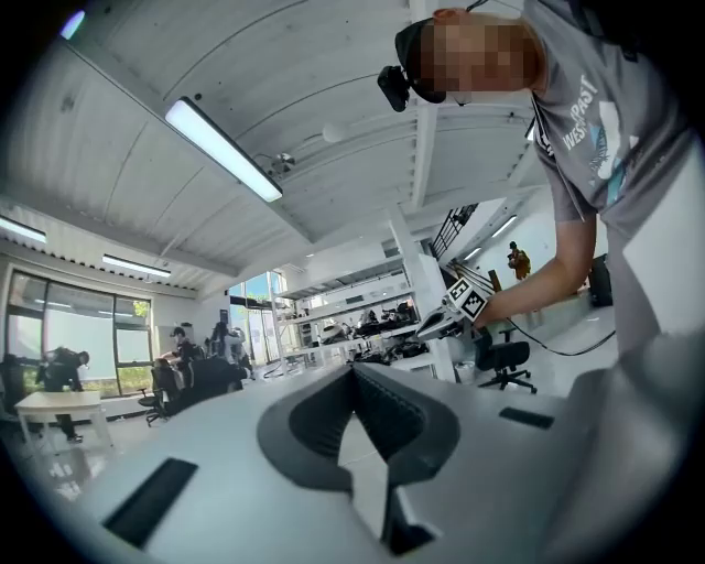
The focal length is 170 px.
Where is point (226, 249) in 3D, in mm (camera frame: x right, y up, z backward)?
(-2626, 671, -2878)

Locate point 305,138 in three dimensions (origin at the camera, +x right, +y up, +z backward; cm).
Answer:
(-52.7, 154.1, -141.3)

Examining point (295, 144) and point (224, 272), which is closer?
point (295, 144)

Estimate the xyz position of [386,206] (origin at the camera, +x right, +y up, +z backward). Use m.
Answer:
(0.578, 1.413, -2.915)

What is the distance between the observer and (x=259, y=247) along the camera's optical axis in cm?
318.9

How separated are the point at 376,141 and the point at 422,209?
1.541 metres

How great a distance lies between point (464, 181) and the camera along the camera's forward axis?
7.829 feet

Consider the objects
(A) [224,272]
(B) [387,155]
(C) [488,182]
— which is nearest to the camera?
(B) [387,155]

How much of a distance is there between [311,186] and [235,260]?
103.97 inches

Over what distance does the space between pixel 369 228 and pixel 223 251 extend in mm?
3041

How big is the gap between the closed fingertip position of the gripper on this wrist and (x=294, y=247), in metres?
3.700

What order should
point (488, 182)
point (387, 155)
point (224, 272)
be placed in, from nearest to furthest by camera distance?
point (387, 155) → point (488, 182) → point (224, 272)

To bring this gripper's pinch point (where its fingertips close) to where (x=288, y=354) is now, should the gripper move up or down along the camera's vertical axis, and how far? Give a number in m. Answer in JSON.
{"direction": "down", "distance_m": 1.052}

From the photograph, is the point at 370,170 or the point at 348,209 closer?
the point at 370,170

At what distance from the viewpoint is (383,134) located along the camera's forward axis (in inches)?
61.14

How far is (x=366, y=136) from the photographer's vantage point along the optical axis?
1539mm

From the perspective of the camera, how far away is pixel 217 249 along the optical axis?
9.060 feet

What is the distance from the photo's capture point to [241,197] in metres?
1.902

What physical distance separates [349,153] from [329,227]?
158.8cm

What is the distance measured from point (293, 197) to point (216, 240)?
5.737ft

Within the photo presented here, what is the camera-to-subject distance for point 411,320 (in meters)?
2.358

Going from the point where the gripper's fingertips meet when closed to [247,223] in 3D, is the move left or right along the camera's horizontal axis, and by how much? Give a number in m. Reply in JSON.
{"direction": "left", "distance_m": 1.800}

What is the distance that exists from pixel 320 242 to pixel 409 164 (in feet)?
7.062

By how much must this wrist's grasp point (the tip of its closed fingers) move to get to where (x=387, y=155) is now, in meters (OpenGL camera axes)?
(0.413, 1.716, -1.749)

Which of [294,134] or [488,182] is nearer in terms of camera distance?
[294,134]

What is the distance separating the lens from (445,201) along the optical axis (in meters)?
2.642

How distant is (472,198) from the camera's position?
2518mm
